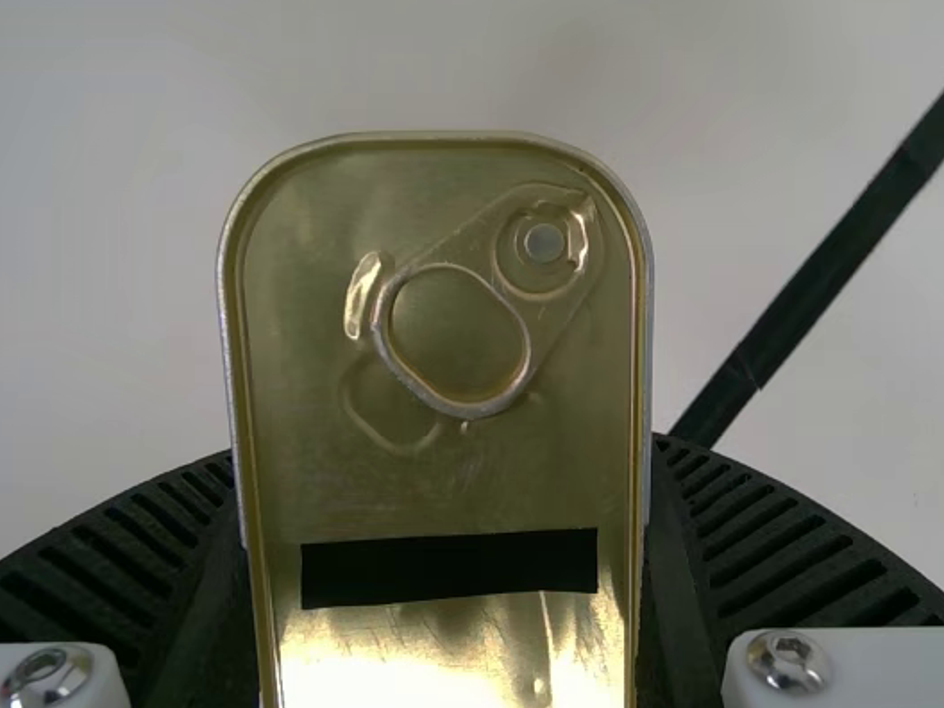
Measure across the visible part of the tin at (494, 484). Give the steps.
Physical span: about 5.5 cm
Opposite edges: (236, 484), (648, 484)
Span in the image = 648 - 236 = 412 px
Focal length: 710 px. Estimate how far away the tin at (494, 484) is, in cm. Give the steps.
Depth = focal length * physical span / span in the image = 710 * 5.5 / 412 = 9.5 cm
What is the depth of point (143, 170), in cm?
22.7
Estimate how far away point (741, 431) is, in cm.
27.3
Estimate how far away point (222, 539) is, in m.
0.09
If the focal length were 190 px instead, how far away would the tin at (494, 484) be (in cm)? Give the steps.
Depth = focal length * physical span / span in the image = 190 * 5.5 / 412 = 2.5 cm
